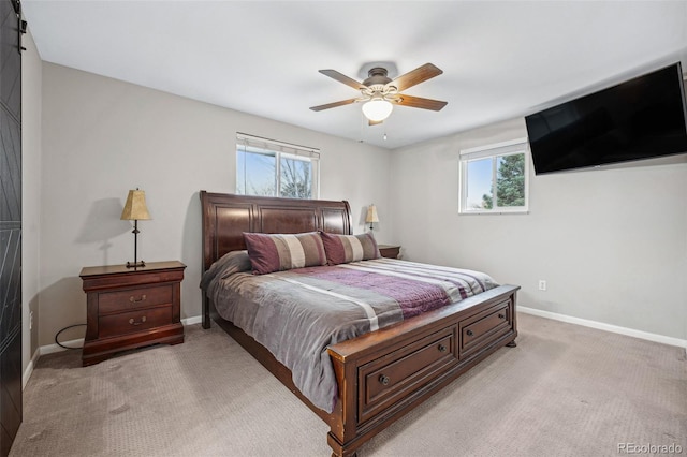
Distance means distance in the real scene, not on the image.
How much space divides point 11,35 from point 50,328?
2270mm

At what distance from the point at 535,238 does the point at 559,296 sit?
0.72m

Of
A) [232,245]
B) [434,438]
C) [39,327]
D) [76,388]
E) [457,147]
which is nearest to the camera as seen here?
[434,438]

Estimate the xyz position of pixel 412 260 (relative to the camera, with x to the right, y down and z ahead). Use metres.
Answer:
(1.18, 0.54, 5.04)

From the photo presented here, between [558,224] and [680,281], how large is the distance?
108 cm

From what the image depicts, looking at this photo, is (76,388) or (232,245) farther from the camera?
(232,245)

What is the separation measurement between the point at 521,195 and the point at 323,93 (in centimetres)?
278

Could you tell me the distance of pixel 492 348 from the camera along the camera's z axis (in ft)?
8.04

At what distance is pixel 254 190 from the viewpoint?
12.7 ft

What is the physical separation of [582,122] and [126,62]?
170 inches

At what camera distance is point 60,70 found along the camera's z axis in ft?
8.52

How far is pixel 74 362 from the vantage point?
2.37 metres

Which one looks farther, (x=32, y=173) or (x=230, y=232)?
(x=230, y=232)

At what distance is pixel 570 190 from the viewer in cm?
336

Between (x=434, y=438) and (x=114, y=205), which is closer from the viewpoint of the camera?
(x=434, y=438)

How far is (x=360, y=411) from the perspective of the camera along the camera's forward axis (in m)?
1.50

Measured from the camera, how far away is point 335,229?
4.39m

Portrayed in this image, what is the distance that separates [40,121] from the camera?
249cm

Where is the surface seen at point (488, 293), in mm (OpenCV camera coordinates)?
(1245, 556, 2529)

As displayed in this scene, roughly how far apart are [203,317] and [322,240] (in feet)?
5.05

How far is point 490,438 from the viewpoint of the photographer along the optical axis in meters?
1.58

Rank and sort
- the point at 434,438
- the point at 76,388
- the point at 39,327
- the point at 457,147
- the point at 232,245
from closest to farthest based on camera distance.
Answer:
the point at 434,438, the point at 76,388, the point at 39,327, the point at 232,245, the point at 457,147

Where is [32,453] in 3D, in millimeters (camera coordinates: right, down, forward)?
(-1504, 1088, 1431)
